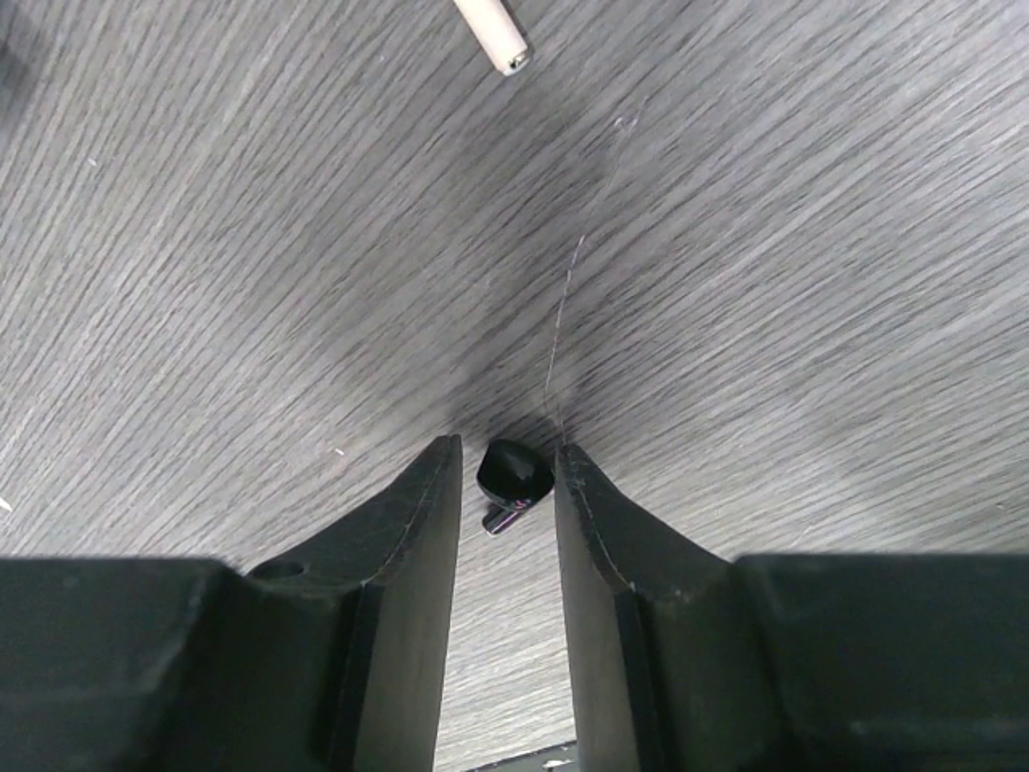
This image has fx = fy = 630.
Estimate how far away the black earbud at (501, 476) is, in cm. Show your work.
Physical span ≈ 1.7 cm
Endpoints: (484, 456), (528, 510)
Apparent span = √((528 − 484)² + (510 − 456)²) = 70 px
Depth = focal length × physical span / apparent span = 630 × 1.7 / 70 = 15.3 cm
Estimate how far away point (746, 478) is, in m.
0.143
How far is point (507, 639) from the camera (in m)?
0.193
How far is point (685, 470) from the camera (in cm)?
14.5
